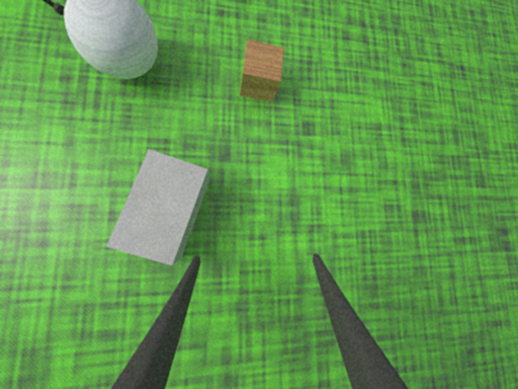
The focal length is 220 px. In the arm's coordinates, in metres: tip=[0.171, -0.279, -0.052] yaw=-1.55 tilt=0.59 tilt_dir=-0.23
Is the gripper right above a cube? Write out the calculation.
Cube: pixel (261, 71)
Spot straight below the gripper: (248, 251)
Offset right in the image: about 0.009 m
Offset up in the image: about 0.143 m
Image right, in the arm's axes = (cos(yaw), sin(yaw)) = (cos(-1.55), sin(-1.55)) = (0.021, -1.000)
Image up, in the arm's axes = (-sin(yaw), cos(yaw)) = (1.000, 0.021)
Move = offset right * image right + offset up * image up = 0.009 * (0.021, -1.000) + 0.143 * (1.000, 0.021) = (0.143, -0.006) m
New position = tip + move = (0.171, -0.279) + (0.143, -0.006) = (0.314, -0.285) m
Distance to move = sqrt(0.143^2 + (-0.006)^2) = 0.143 m
Lined up (within 0.02 m)? 0.143 >= 0.02, so no
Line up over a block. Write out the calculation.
Block: pixel (160, 209)
Spot straight below the gripper: (248, 251)
Offset right in the image: about -0.061 m
Offset up in the image: about 0.033 m
Image right, in the arm's axes = (cos(yaw), sin(yaw)) = (cos(-1.55), sin(-1.55)) = (0.021, -1.000)
Image up, in the arm's axes = (-sin(yaw), cos(yaw)) = (1.000, 0.021)
Move = offset right * image right + offset up * image up = -0.061 * (0.021, -1.000) + 0.033 * (1.000, 0.021) = (0.032, 0.062) m
New position = tip + move = (0.171, -0.279) + (0.032, 0.062) = (0.203, -0.217) m
Distance to move = sqrt(0.032^2 + 0.062^2) = 0.070 m
Lined up before moving (within 0.02 m)? 0.070 >= 0.02, so no
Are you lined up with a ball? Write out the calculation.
Ball: pixel (112, 35)
Spot straight below the gripper: (248, 251)
Offset right in the image: about -0.091 m
Offset up in the image: about 0.143 m
Image right, in the arm's axes = (cos(yaw), sin(yaw)) = (cos(-1.55), sin(-1.55)) = (0.021, -1.000)
Image up, in the arm's axes = (-sin(yaw), cos(yaw)) = (1.000, 0.021)
Move = offset right * image right + offset up * image up = -0.091 * (0.021, -1.000) + 0.143 * (1.000, 0.021) = (0.141, 0.094) m
New position = tip + move = (0.171, -0.279) + (0.141, 0.094) = (0.312, -0.185) m
Distance to move = sqrt(0.141^2 + 0.094^2) = 0.169 m
Lined up (within 0.02 m)? 0.169 >= 0.02, so no
